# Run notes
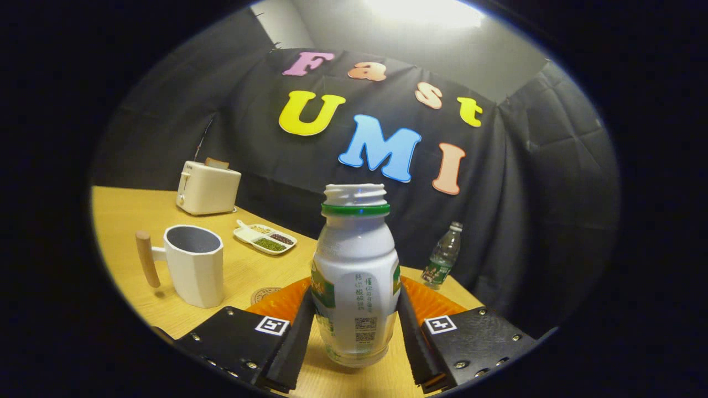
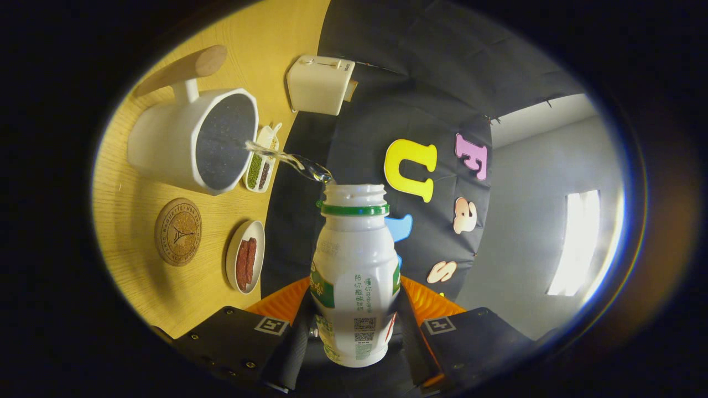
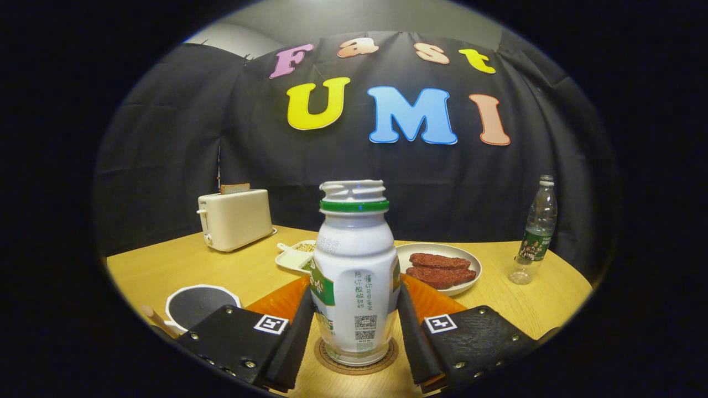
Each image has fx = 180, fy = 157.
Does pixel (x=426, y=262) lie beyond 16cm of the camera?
Yes
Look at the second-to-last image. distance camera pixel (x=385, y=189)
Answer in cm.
84.0cm
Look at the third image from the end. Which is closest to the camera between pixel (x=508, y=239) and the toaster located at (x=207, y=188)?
The toaster located at (x=207, y=188)
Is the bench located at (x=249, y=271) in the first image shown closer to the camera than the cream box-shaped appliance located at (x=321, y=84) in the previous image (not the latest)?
Yes
